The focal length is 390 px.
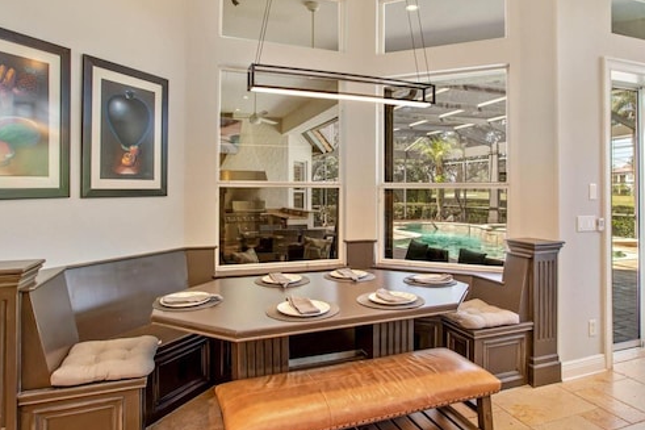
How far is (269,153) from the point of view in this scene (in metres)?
3.63

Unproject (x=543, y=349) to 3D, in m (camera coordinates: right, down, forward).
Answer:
(1.65, 0.99, 2.98)

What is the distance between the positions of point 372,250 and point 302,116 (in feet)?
4.78

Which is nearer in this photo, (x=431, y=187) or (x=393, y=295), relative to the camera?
(x=393, y=295)

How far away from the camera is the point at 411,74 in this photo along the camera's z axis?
357 cm

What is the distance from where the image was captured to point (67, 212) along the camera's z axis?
99.9 inches

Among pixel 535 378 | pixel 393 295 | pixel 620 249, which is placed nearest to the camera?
pixel 393 295

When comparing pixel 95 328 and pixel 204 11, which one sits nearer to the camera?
pixel 95 328

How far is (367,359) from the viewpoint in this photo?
98.2 inches

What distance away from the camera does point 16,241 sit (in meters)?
2.29

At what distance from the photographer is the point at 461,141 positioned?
357 cm

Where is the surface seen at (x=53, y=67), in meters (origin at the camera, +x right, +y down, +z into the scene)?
(-1.63, -0.89, 2.38)

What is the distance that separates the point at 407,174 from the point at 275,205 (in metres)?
1.30

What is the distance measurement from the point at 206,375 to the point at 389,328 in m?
1.44

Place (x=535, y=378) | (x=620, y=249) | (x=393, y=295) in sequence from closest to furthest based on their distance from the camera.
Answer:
1. (x=393, y=295)
2. (x=535, y=378)
3. (x=620, y=249)

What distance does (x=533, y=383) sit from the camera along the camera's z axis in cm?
294

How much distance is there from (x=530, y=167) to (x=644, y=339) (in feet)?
6.91

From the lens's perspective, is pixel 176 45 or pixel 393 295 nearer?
pixel 393 295

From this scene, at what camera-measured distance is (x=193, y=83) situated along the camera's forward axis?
329 cm

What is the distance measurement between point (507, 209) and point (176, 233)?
2.80 meters

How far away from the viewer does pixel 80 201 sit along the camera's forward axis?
2.61m

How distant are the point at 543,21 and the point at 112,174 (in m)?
3.45

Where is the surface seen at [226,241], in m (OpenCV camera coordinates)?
(-0.85, 0.22, 3.54)
